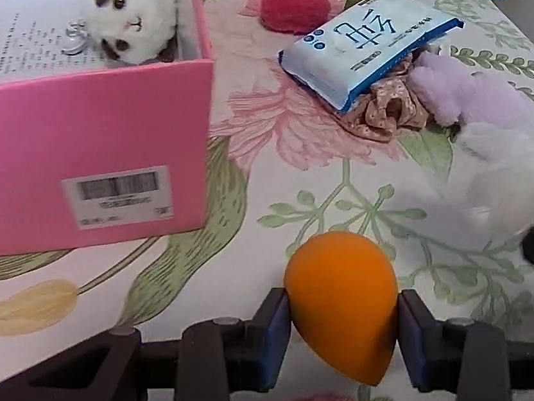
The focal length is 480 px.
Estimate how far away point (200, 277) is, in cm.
23.2
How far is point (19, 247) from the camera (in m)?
0.21
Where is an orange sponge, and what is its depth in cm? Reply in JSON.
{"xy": [339, 280], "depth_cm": 14.6}
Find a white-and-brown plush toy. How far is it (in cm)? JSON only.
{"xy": [132, 8], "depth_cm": 27.8}
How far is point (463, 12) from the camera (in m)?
0.51
